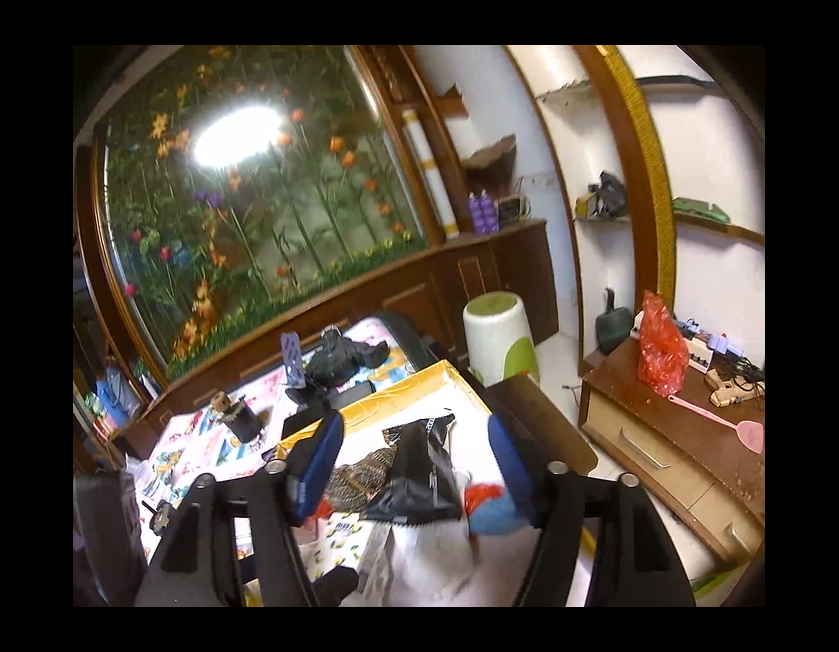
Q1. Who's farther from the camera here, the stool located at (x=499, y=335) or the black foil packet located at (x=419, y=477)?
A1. the stool

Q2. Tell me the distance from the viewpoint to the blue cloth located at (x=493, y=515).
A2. 13.9 cm

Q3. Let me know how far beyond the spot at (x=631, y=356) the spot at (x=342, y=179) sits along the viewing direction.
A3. 39.6 cm

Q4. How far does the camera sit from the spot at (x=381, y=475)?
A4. 20.0 cm

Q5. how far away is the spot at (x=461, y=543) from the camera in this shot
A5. 13.5 cm

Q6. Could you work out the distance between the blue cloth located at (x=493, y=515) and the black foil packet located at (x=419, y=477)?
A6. 5.8 cm

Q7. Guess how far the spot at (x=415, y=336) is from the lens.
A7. 50.2 cm

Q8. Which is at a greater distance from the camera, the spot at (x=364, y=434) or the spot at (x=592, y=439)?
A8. the spot at (x=592, y=439)

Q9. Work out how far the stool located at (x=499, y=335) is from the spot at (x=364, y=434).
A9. 85.9 cm

